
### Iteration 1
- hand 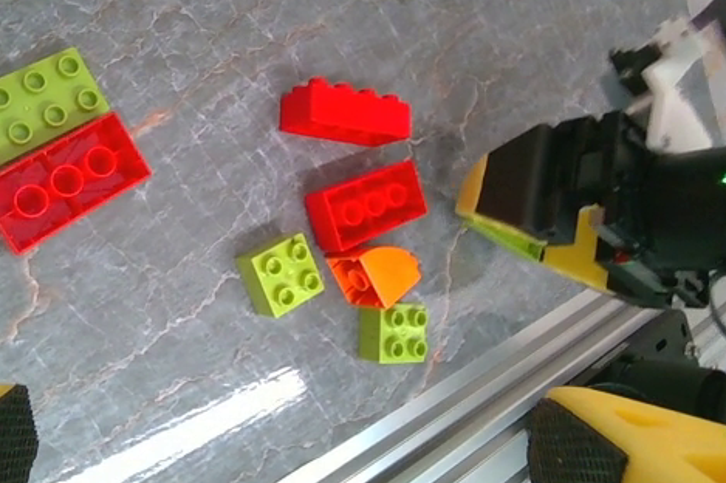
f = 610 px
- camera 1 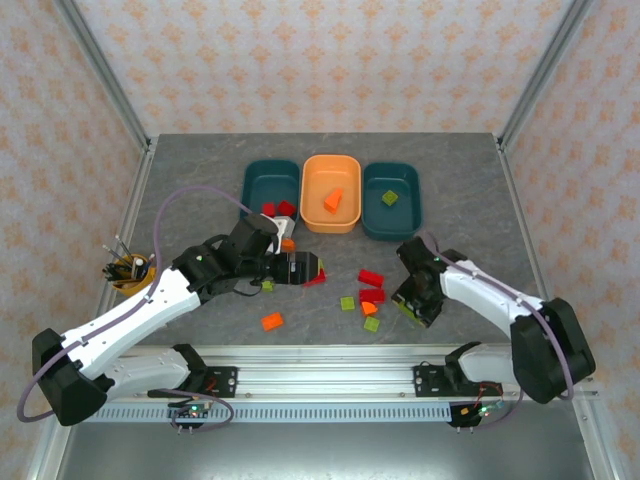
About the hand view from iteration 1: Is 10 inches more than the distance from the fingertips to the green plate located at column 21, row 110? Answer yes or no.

yes

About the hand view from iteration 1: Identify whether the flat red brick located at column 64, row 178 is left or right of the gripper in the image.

Left!


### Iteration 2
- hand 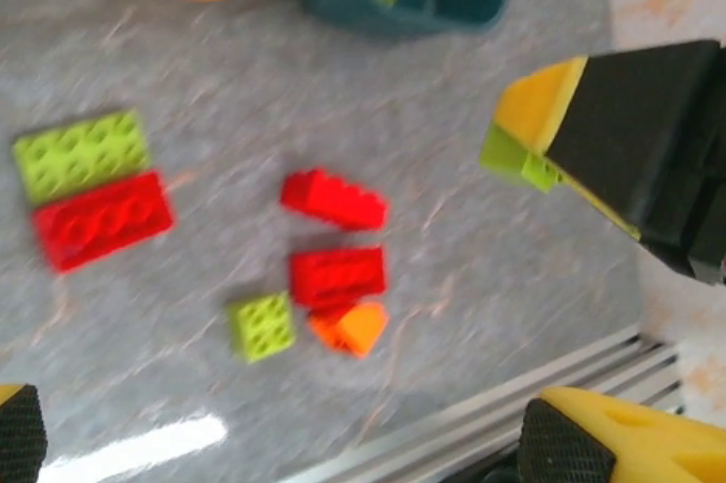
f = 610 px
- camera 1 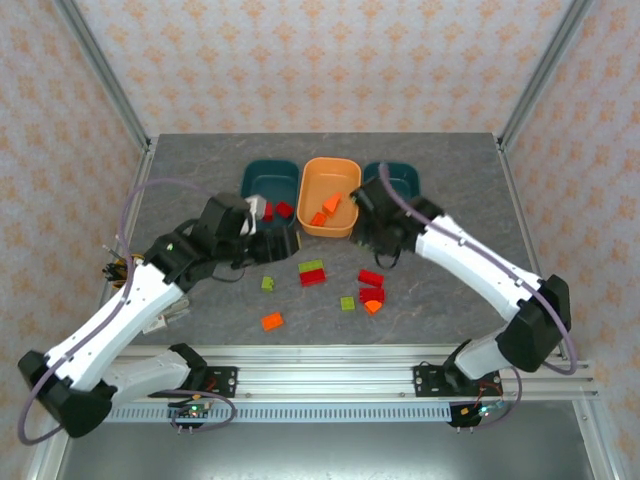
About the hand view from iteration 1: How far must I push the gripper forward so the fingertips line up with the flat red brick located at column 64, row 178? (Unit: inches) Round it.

The flat red brick located at column 64, row 178 is 6 inches ahead.

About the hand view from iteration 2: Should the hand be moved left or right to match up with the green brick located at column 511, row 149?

For the green brick located at column 511, row 149, it's right.

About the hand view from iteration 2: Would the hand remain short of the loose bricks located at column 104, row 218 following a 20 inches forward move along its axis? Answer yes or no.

no

